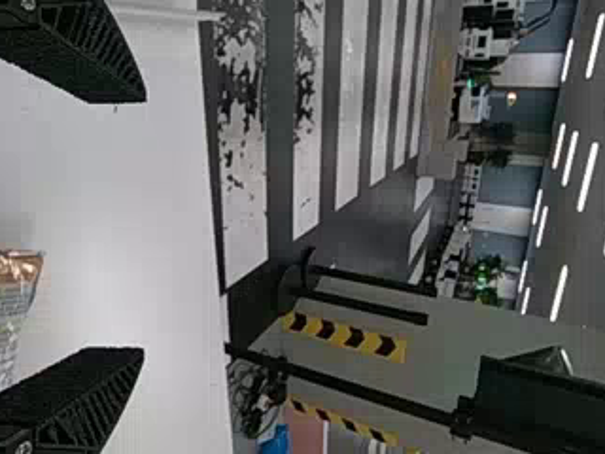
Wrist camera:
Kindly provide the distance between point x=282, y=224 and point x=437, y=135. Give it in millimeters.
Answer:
Straight-line distance, point x=282, y=224 to point x=437, y=135: 4738 mm.
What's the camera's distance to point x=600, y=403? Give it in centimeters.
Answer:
Point x=600, y=403 has a depth from the camera of 135.7 cm.
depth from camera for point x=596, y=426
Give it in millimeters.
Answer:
The camera sees point x=596, y=426 at a depth of 1351 mm.
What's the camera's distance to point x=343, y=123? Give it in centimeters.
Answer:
Point x=343, y=123 lies at roughly 311.9 cm from the camera.
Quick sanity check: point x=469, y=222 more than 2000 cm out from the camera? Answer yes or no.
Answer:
no
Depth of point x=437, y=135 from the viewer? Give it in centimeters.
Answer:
Point x=437, y=135 lies at roughly 639.8 cm from the camera.
